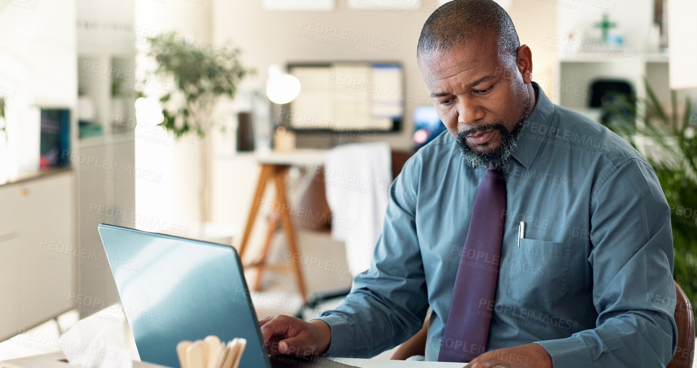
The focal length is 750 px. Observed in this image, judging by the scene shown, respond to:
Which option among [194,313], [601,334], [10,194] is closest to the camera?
[194,313]

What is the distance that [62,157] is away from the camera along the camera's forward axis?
3.64m

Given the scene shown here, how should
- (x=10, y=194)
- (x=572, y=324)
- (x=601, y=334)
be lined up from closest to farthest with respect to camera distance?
(x=601, y=334)
(x=572, y=324)
(x=10, y=194)

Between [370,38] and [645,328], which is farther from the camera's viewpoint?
[370,38]

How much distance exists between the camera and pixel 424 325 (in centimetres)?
158

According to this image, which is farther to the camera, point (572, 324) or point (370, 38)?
point (370, 38)

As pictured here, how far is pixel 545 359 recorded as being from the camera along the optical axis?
1097 mm

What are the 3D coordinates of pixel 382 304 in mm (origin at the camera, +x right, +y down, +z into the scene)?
(70, 247, 1521)

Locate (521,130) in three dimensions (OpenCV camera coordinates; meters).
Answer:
(0.34, -0.10, 1.46)

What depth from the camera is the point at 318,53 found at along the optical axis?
15.9 feet

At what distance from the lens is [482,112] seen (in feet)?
4.65

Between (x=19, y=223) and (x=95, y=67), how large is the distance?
40.2 inches

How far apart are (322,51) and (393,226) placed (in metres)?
3.42

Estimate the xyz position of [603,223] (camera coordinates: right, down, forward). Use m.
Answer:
(0.45, 0.07, 1.32)

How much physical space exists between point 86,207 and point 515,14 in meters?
2.82

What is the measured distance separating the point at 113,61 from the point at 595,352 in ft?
11.7

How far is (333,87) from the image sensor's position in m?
4.83

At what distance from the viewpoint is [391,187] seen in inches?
65.0

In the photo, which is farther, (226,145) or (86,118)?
(226,145)

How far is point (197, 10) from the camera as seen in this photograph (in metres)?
4.83

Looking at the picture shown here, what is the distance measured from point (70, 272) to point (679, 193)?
2.74 metres

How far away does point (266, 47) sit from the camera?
4871 mm

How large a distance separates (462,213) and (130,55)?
124 inches
